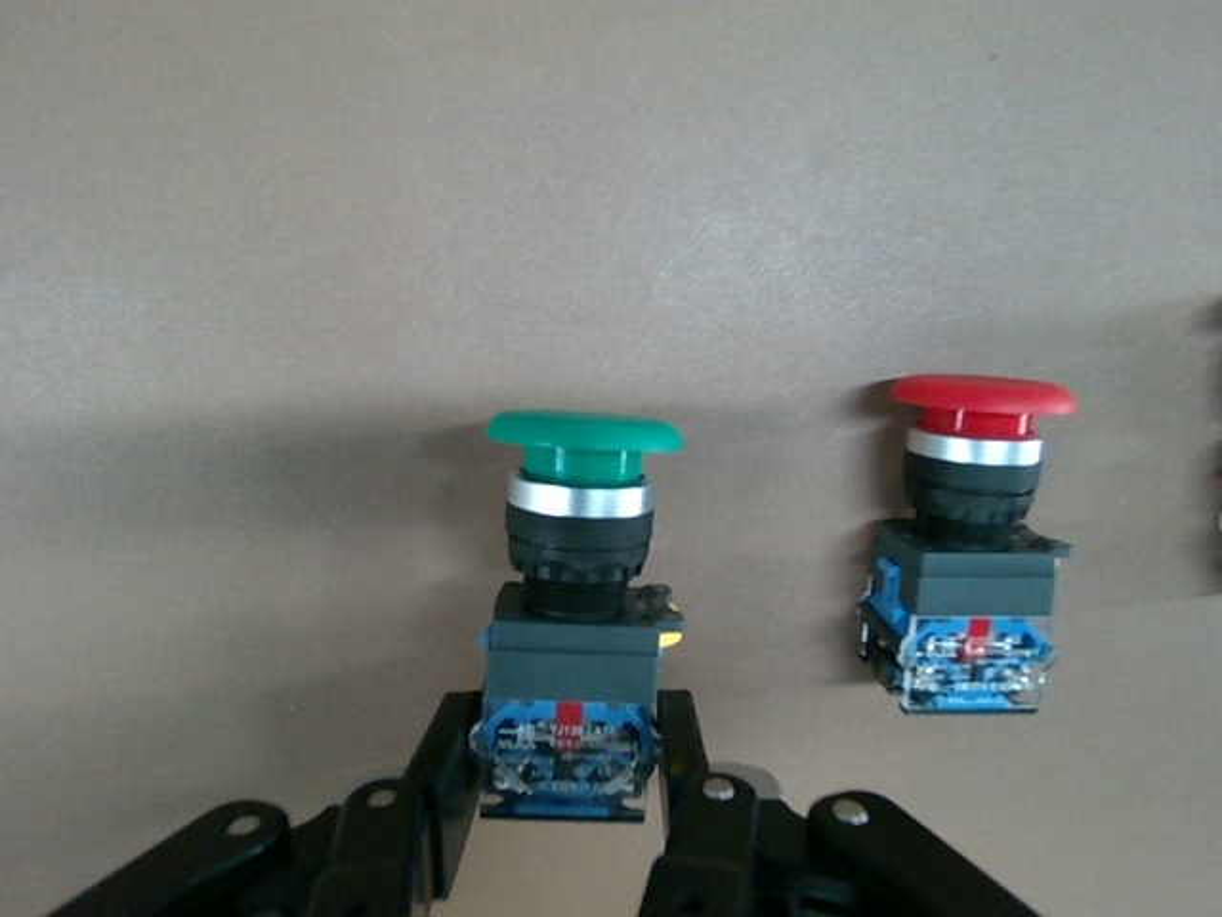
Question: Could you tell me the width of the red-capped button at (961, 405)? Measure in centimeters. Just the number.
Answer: 1.3

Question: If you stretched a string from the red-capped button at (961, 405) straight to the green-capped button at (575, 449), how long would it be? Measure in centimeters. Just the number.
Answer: 8.6

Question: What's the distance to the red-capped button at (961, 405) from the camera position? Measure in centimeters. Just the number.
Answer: 15.8

